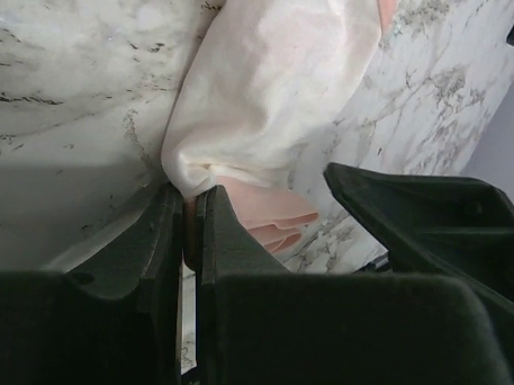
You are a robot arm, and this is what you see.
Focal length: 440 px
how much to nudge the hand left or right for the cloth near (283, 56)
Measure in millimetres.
I'd say 28 mm right.
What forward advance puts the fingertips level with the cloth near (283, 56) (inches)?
About 1.0 in.
